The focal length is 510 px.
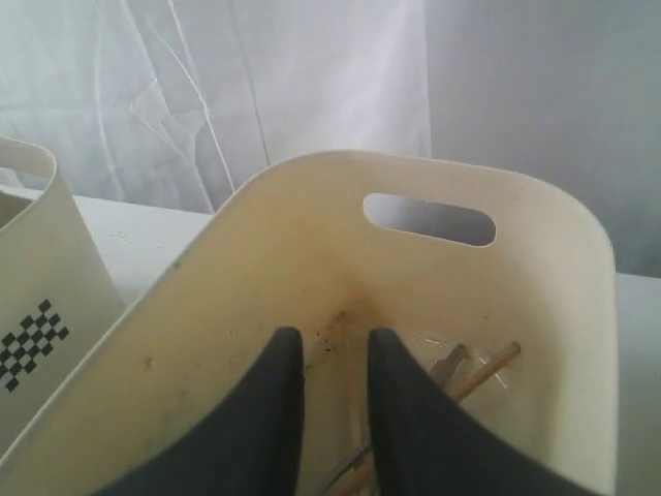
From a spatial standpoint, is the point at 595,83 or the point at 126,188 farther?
the point at 126,188

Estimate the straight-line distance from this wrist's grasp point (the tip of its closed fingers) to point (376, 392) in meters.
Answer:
0.022

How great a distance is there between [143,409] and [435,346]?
0.612 feet

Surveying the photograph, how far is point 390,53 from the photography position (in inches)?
14.74

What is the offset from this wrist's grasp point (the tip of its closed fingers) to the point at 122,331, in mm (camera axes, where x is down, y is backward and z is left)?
(9, -90, 86)

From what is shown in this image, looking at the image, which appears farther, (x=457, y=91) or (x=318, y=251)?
(x=457, y=91)

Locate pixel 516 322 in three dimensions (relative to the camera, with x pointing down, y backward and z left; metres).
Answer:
(0.053, -0.285, -0.105)

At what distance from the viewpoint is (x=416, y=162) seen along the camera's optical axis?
0.257 m

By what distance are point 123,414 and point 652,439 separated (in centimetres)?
27.4

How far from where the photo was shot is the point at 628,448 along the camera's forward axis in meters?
0.280

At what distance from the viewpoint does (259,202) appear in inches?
10.97

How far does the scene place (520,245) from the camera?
0.253m

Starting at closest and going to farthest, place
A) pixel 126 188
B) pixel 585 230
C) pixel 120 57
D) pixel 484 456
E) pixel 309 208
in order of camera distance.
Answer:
pixel 484 456 < pixel 585 230 < pixel 309 208 < pixel 120 57 < pixel 126 188

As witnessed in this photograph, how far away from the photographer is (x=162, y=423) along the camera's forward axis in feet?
0.763

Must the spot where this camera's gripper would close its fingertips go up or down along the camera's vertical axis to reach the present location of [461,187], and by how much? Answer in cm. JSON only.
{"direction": "up", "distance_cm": 5.4}

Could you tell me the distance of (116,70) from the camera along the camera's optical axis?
0.496m

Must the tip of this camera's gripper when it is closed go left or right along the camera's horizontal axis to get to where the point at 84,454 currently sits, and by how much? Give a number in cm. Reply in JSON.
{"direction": "left", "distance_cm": 9.5}

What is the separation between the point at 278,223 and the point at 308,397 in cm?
11.0

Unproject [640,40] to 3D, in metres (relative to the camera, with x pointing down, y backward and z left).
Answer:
(-0.115, -0.317, -0.193)

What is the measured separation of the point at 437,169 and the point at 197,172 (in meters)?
0.350

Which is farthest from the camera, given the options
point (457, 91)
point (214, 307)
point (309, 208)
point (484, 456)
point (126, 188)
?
point (126, 188)

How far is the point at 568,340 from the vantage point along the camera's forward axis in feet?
0.752

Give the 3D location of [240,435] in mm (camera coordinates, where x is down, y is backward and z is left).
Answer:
(30, -73, 13)

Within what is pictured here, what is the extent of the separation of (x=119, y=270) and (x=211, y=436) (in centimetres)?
39.8

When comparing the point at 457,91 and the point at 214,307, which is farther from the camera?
the point at 457,91

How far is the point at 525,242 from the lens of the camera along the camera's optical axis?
0.249 m

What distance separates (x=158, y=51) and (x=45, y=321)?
0.262 meters
